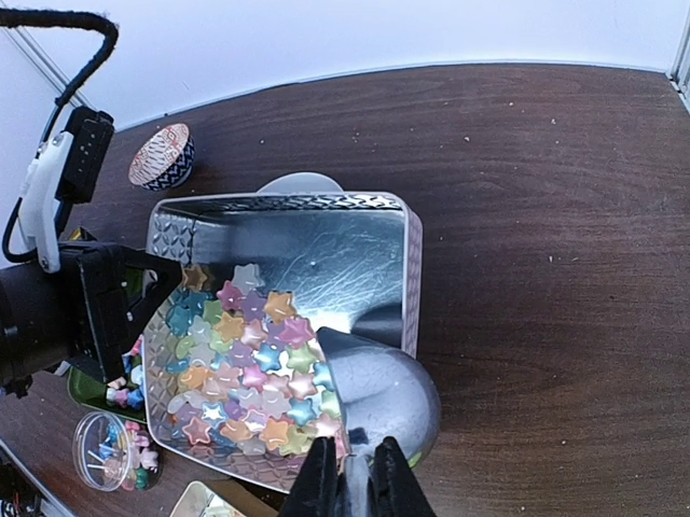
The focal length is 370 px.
[request] Answer this for the image: point (x=54, y=375) closer to the camera than point (x=458, y=289)? Reply YES or NO.
[reply] NO.
[request] Tell me how far into the scene point (x=525, y=68) sits, measured from the camera.
[reply] Roughly 42.7 cm.
[request] Along the viewing direction, how far away is point (x=512, y=280)?
[reply] Roughly 30.2 cm.
[request] Point (x=548, y=435) — depth?
[reply] Roughly 23.3 cm.
[request] How far away does point (x=320, y=466) sit from the point where this was shot?
[reply] Roughly 7.2 cm.
[request] I want to know how far point (x=65, y=386) is from the camera.
[reply] Roughly 39.4 cm.
